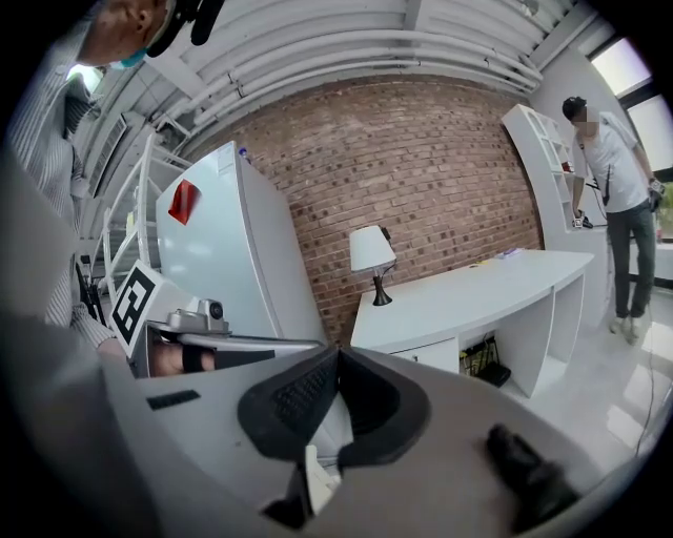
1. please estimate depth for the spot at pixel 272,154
roughly 1014 mm
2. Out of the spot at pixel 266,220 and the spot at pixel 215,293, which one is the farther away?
the spot at pixel 266,220
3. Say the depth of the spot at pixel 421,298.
roughly 669 mm
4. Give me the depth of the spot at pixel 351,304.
roughly 1067 mm
